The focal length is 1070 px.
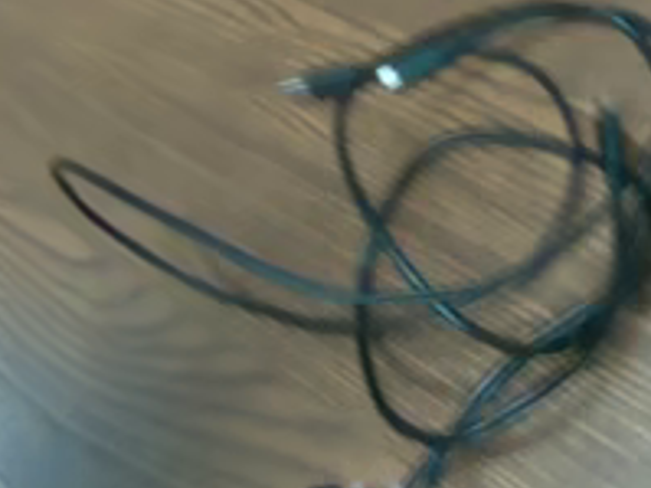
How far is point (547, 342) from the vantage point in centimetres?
40.4

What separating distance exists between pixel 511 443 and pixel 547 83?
14.7 centimetres

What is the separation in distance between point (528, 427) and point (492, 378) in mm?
24

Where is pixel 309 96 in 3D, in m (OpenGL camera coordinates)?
(-0.007, 0.071, -0.509)

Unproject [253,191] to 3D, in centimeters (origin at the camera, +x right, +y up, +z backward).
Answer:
(-3.3, 2.6, -51.4)

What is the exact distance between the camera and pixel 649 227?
39.4 cm

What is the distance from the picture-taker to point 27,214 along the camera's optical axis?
23.85 inches

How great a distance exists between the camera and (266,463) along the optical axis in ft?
1.537

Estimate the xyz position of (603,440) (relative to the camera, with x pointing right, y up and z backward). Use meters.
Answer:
(0.102, -0.071, -0.385)

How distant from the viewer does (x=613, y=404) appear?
386 mm

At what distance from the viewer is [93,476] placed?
52.5 cm

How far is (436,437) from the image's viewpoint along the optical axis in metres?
0.423

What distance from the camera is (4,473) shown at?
55.9 centimetres

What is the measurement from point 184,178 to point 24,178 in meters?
0.124

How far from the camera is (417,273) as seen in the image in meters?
0.445

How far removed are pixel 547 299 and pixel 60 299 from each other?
0.899 feet

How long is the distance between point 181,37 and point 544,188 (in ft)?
0.784
